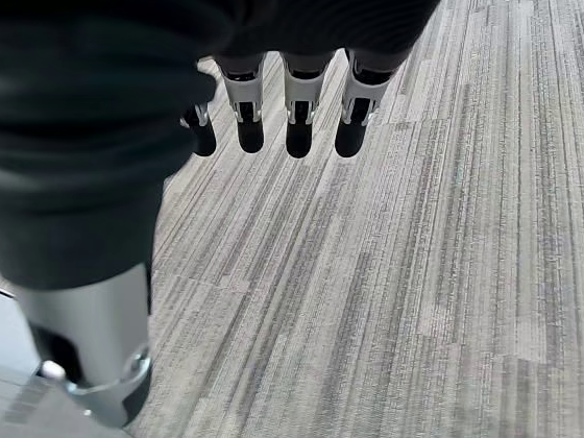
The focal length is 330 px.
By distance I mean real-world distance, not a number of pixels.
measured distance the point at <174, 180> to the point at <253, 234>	0.382 metres
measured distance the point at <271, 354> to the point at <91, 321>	0.482 metres
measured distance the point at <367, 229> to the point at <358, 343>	0.191 metres
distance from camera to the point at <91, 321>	0.058 metres
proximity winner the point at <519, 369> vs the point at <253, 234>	the point at <519, 369>
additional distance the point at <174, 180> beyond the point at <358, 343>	0.451 metres
